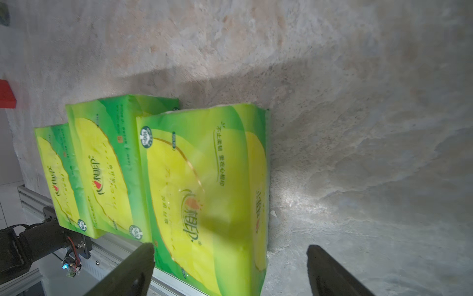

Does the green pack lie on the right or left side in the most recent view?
left

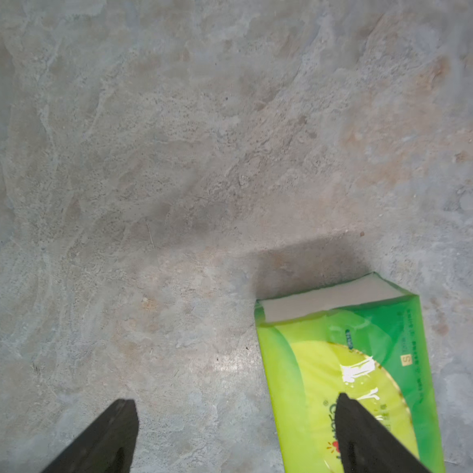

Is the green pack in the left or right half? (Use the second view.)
right

